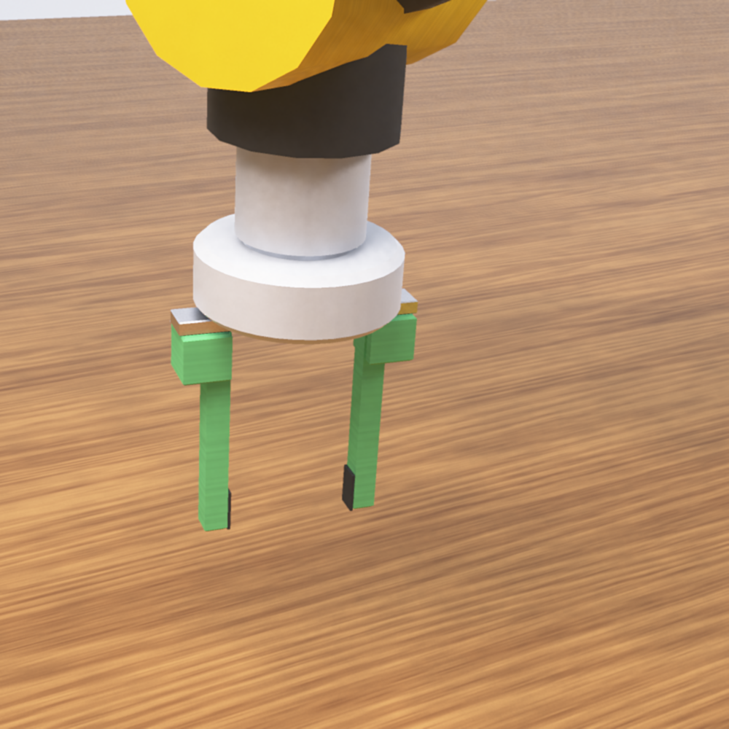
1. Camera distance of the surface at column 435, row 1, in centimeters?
46.2 cm
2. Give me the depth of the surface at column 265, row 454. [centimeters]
87.7 cm
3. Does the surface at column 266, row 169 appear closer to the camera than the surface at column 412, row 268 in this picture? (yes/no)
yes
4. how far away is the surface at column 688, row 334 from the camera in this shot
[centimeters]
112.6 cm
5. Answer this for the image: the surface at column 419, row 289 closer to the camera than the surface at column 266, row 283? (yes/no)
no
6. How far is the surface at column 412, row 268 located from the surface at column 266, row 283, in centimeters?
83.8 cm
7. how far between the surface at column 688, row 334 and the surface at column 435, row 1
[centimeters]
71.5 cm
